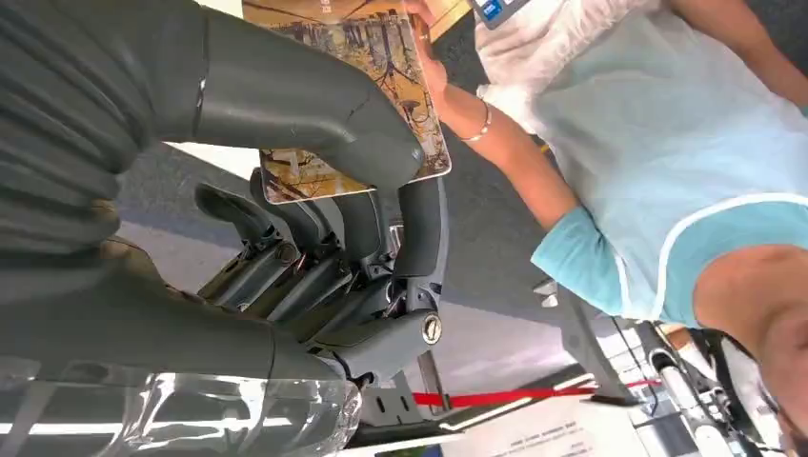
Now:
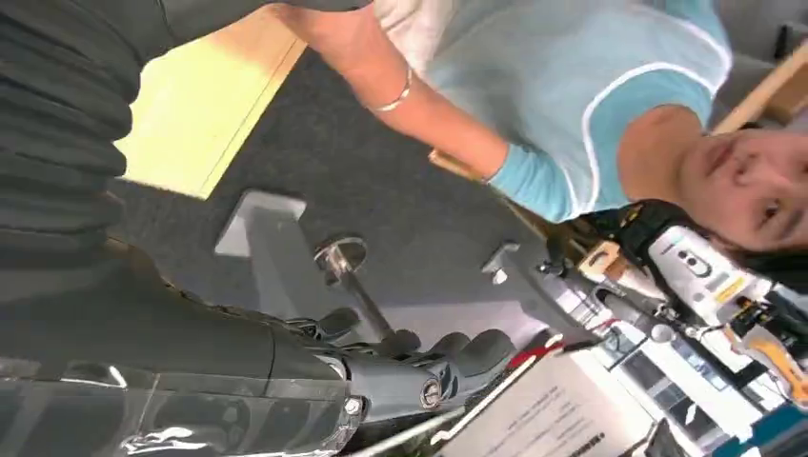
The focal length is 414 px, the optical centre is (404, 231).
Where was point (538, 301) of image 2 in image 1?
[581, 338]
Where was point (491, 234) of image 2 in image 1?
hidden
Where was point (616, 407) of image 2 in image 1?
out of view
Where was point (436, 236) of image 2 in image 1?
[497, 245]
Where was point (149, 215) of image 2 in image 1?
hidden
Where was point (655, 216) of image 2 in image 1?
hidden
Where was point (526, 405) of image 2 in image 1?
[537, 429]
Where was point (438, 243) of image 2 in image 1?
[497, 252]
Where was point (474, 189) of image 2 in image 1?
hidden
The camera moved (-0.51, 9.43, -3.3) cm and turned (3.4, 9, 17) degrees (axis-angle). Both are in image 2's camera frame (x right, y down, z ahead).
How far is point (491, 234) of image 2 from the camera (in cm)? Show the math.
Match in image 1: hidden, so can't triangulate
Depth ≈ 309.9 cm
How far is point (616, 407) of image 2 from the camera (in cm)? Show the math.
Match in image 1: out of view, so can't triangulate
Depth ≈ 602.6 cm
